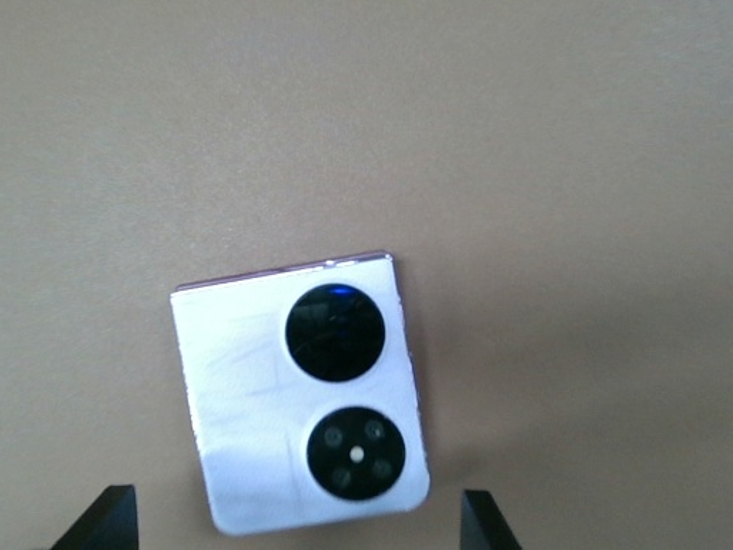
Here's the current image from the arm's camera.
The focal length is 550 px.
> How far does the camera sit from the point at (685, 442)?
Roughly 0.193 meters from the viewpoint.
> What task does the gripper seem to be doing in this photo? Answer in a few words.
Reaching to pick up a phone
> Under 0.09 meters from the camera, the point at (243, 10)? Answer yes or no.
No
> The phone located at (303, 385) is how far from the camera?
Its depth is about 0.175 meters.
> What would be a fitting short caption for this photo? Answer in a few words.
White flip phone between gripper fingers
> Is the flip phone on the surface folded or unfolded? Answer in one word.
Folded
